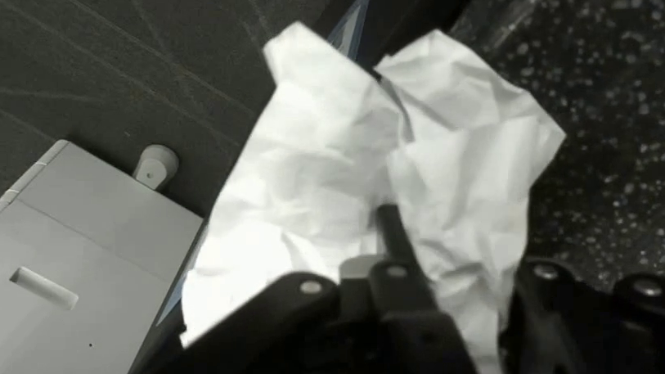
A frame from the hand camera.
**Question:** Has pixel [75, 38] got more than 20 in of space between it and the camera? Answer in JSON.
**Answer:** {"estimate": true}

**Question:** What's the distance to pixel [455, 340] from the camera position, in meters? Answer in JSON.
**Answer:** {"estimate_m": 0.098}

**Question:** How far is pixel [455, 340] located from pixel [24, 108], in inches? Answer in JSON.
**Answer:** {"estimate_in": 50.8}

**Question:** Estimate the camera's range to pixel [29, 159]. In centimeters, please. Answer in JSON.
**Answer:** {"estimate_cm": 127.4}

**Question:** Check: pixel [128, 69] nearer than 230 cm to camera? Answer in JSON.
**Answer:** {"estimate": true}

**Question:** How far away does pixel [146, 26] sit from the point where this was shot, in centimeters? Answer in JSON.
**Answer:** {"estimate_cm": 107.0}

